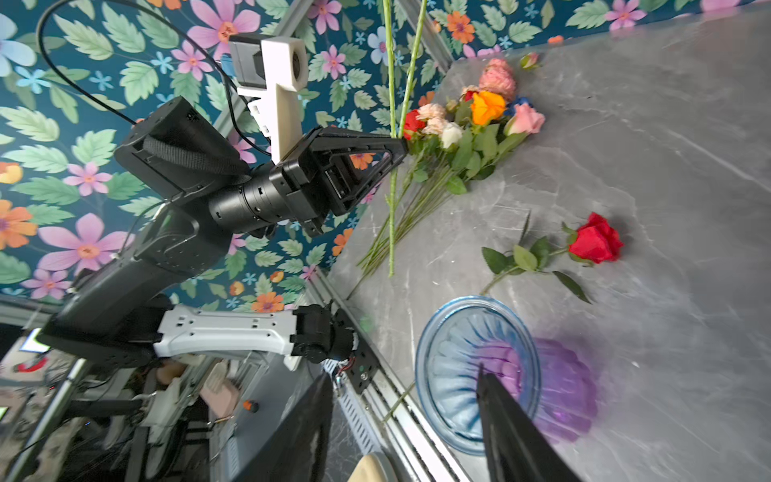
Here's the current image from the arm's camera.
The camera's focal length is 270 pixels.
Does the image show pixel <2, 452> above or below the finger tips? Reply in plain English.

Pixel <2, 452> appears below the finger tips in the image.

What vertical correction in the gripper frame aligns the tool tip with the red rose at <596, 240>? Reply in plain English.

Shift 7.3 cm down.

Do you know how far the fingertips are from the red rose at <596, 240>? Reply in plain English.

Approximately 34.4 cm.

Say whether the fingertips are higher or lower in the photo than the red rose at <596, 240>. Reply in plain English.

The fingertips are lower in the photo.

